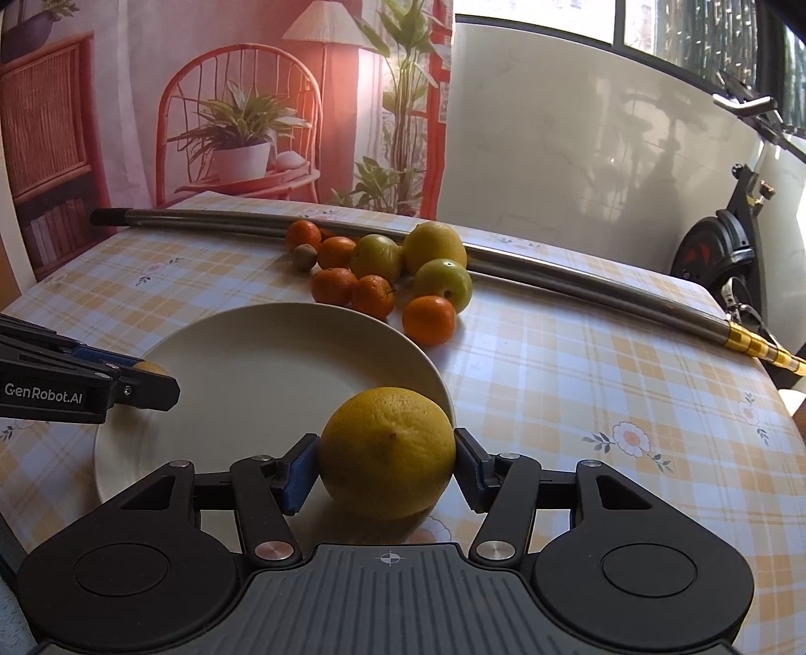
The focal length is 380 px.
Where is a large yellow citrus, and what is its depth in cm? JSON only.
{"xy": [388, 450], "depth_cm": 11.0}
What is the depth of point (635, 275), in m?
0.412
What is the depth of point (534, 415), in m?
0.221
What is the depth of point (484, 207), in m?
1.305
